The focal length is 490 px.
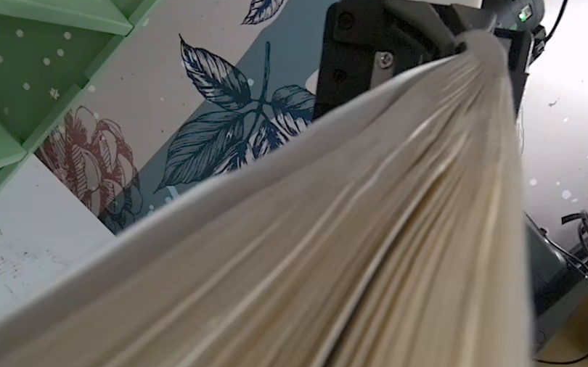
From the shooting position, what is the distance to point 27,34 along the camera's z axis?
0.458 metres

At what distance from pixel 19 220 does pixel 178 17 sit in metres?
0.350

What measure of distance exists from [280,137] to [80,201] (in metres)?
0.349

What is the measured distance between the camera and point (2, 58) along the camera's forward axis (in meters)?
0.462

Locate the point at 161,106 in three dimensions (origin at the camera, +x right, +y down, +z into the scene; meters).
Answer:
(-0.205, -0.106, 0.777)

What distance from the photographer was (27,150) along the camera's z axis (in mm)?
465

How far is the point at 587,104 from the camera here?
763 mm

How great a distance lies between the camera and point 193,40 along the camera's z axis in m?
0.756

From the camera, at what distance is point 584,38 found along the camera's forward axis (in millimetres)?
741

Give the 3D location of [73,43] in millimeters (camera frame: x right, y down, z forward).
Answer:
(-198, -114, 459)

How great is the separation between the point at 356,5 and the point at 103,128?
2.107 ft

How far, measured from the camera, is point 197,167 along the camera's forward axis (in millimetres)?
794

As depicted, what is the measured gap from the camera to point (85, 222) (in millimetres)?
715

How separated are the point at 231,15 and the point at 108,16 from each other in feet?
1.185

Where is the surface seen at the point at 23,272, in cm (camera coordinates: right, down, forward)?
(-30.3, 9.5, 53.5)

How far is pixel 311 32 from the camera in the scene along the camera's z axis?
746 millimetres
